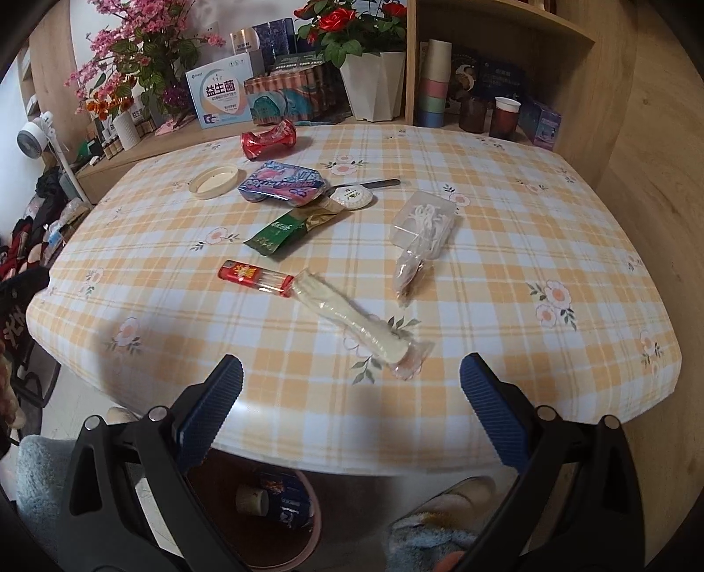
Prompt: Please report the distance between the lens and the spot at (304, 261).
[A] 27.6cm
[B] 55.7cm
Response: A

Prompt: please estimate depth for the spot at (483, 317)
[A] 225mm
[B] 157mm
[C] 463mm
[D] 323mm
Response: A

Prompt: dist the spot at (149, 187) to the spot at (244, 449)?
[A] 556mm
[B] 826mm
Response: A

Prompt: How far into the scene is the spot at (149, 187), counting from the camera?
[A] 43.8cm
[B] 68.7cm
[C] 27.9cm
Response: A

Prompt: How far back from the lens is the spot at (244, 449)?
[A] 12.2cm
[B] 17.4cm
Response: B

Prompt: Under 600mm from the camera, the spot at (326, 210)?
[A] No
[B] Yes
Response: B

